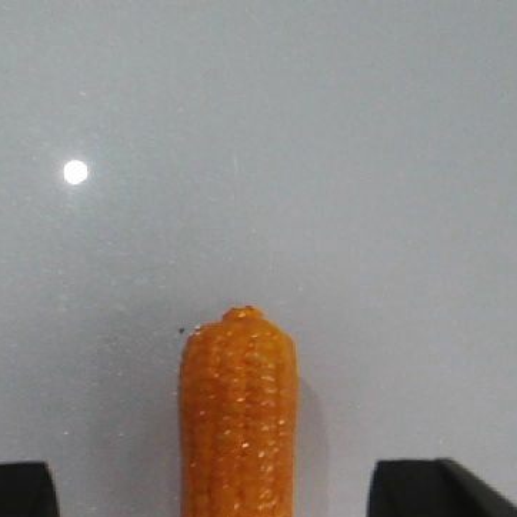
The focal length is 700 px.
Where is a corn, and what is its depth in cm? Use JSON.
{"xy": [239, 377], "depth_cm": 24.6}
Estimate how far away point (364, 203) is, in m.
0.31
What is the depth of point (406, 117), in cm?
31.4
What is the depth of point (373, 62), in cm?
32.3
